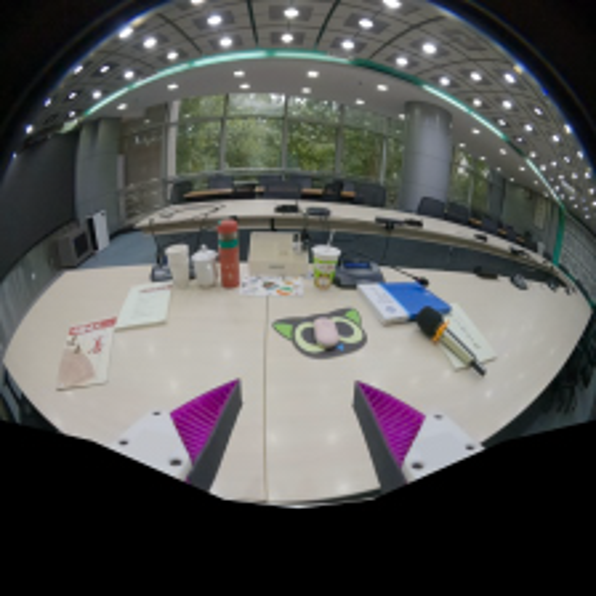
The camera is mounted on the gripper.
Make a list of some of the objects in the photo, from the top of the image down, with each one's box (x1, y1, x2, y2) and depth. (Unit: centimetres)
- red thermos bottle: [218, 221, 239, 287], 66.2 cm
- beige box: [247, 231, 309, 277], 86.6 cm
- green white drink cup: [311, 245, 341, 290], 70.9 cm
- white lidded mug: [165, 245, 189, 287], 66.7 cm
- white lidded mug: [192, 245, 218, 287], 68.9 cm
- sticker sheet: [239, 277, 303, 298], 77.8 cm
- blue folder: [380, 282, 452, 322], 73.1 cm
- black microphone: [418, 306, 487, 375], 54.9 cm
- green black mouse pad: [271, 309, 367, 359], 60.2 cm
- pink computer mouse: [314, 317, 341, 349], 55.1 cm

